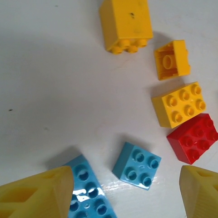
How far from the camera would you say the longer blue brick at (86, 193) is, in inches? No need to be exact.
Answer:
5 inches
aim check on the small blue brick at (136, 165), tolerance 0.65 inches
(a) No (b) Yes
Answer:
a
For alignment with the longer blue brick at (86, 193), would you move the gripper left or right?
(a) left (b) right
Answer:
a
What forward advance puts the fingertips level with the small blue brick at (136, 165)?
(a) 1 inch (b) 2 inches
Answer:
b
